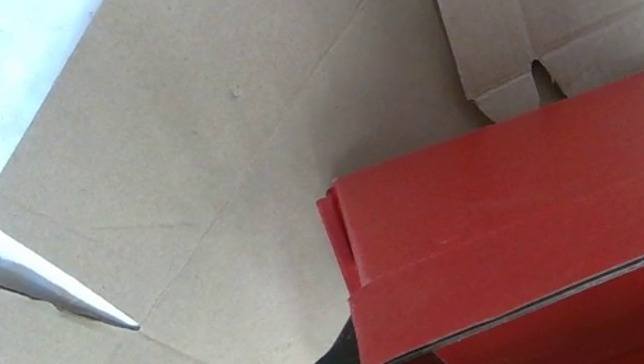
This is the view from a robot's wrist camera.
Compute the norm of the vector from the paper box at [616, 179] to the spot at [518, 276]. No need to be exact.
3 cm
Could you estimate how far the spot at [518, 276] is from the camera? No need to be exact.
9 cm
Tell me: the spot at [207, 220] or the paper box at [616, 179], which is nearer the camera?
the paper box at [616, 179]
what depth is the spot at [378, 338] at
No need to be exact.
9 cm
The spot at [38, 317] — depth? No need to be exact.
19 cm
